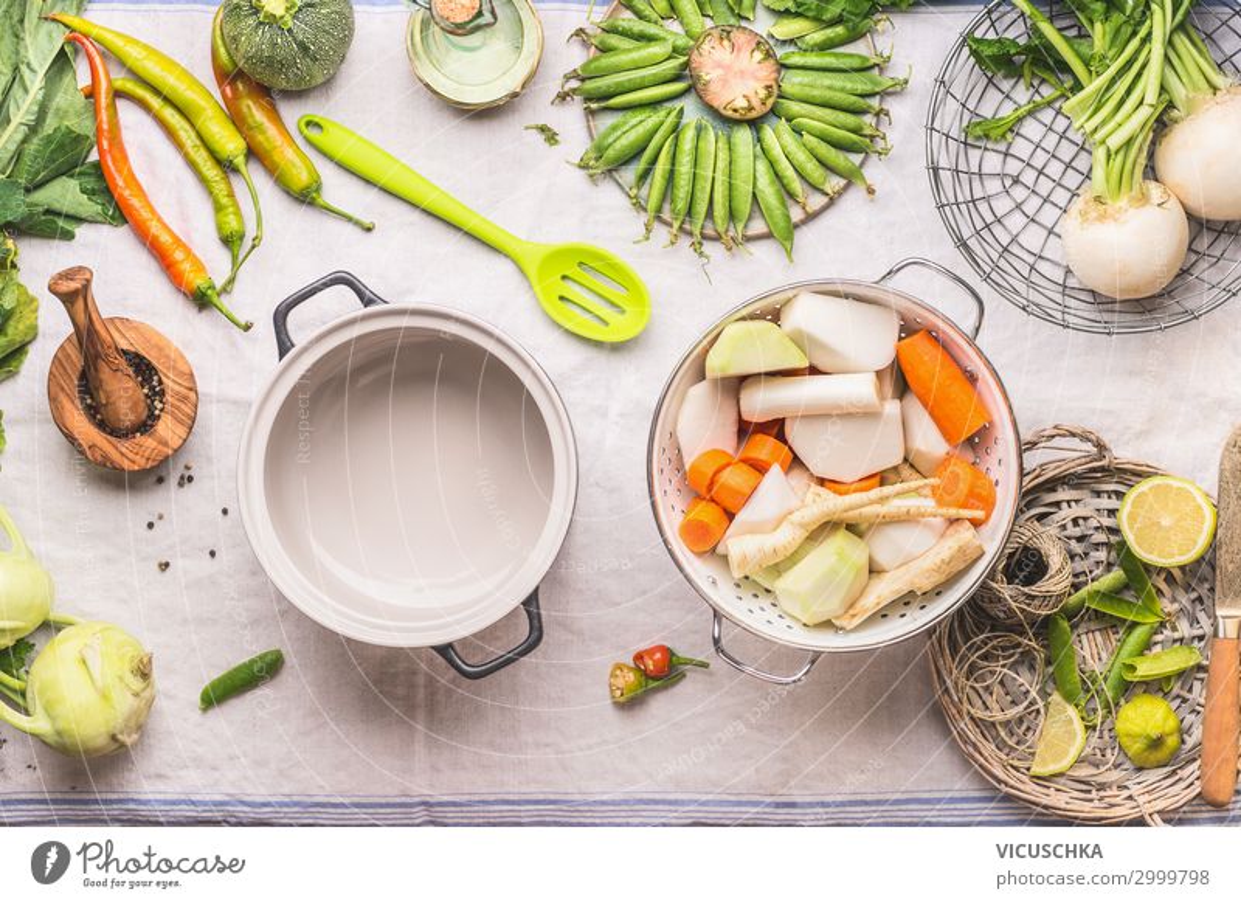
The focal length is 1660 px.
depth from camera for point column 1139, row 137
112.0cm
How far does the camera sit from the olive wood mortar?
109.8cm
At what distance from the camera does the green slotted spoon appear?
115.9cm
Is the metal colander less than 60cm away from where the picture was taken? Yes or no?
no
Calculate the distance from the metal colander at pixel column 756, row 596 to point column 1139, row 137.
40.6cm
Can you tell how far the woven wicker basket at pixel column 1015, row 657 is from the camera?
112.8cm
Estimate the camera's range to the red chili pepper at pixel column 137, row 194.
114.9cm
How far would I have to move to get from the white cooking pot at pixel column 408, row 475 to the red chili pepper at pixel column 137, row 194 in a straight line?
27.4cm
